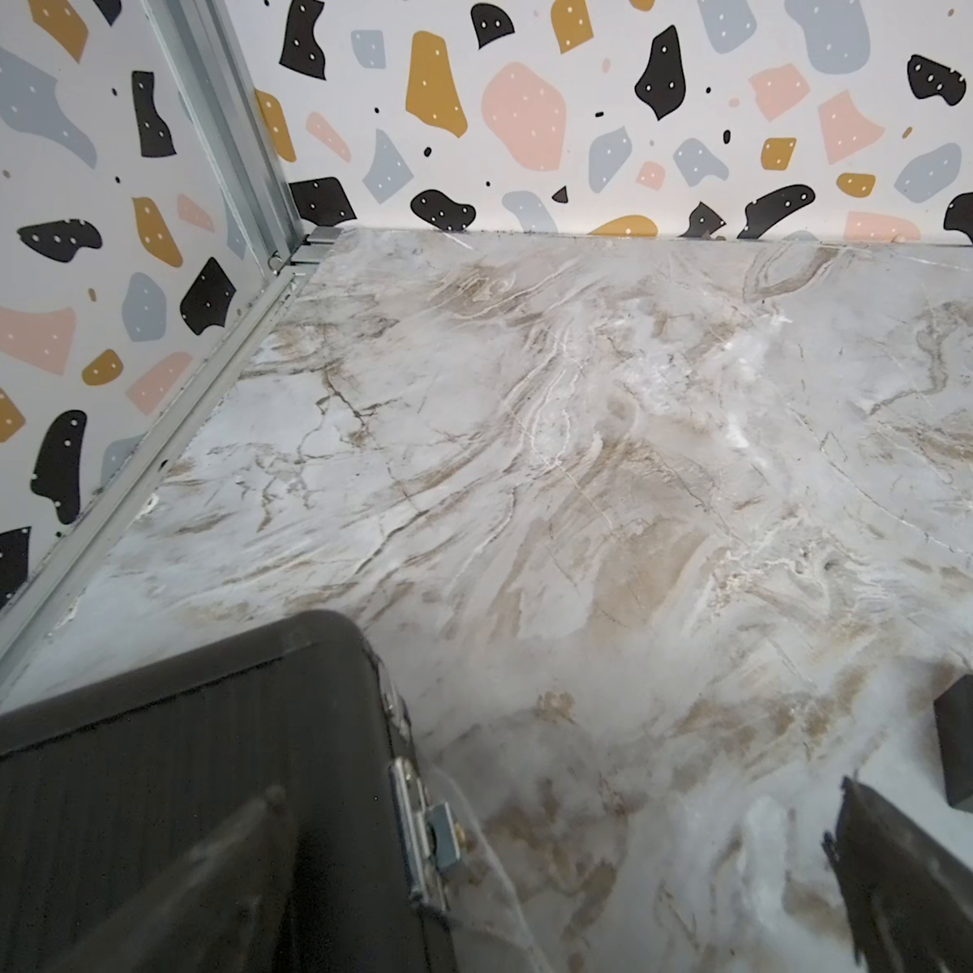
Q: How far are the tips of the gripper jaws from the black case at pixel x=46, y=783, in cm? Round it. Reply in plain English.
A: The black case at pixel x=46, y=783 is located 11cm from the end effector's fingertips.
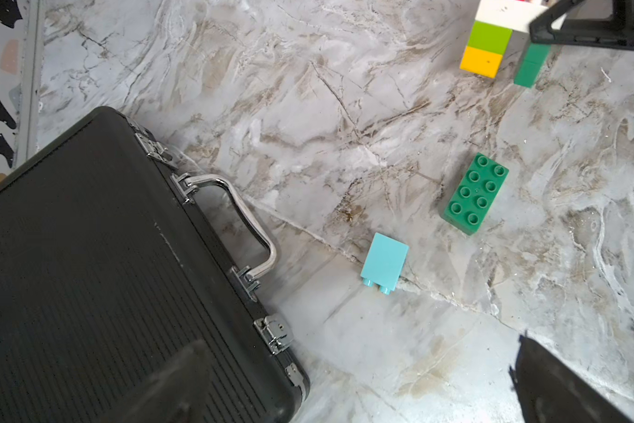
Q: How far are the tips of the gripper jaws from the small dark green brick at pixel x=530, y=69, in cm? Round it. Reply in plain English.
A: The small dark green brick at pixel x=530, y=69 is located 27cm from the end effector's fingertips.
